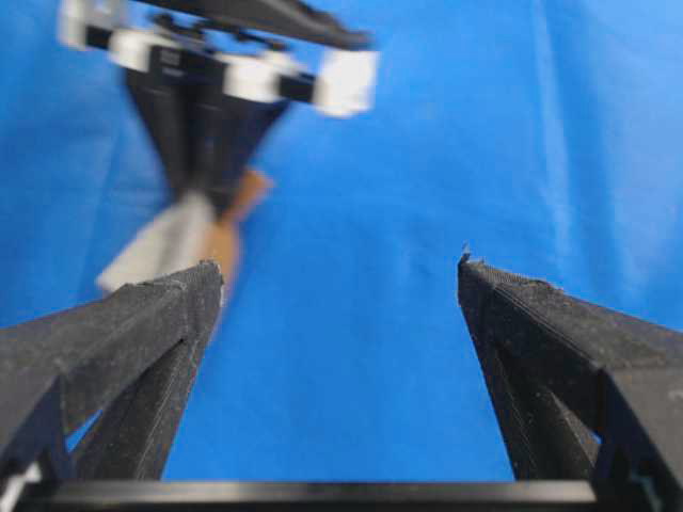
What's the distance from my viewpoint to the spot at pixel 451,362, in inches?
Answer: about 13.3 inches
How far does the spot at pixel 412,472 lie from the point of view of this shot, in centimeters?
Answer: about 31.4 centimeters
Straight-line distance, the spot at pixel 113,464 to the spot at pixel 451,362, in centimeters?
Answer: about 23.6 centimeters
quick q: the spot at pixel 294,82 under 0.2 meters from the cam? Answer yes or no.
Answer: no
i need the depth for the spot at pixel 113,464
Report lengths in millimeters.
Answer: about 125 millimeters
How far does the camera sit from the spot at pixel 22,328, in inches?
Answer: about 4.4 inches
